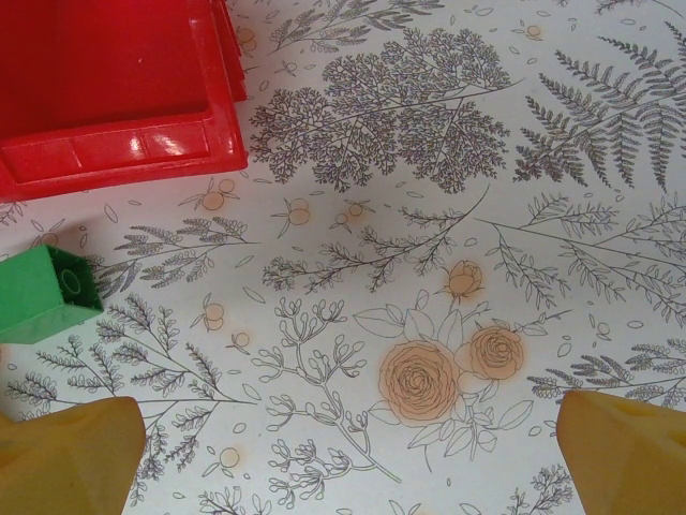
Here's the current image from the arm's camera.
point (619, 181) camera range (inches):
9
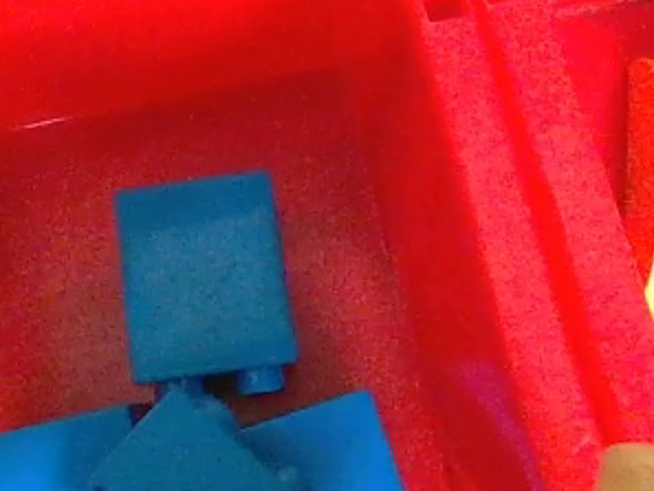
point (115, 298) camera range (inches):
8
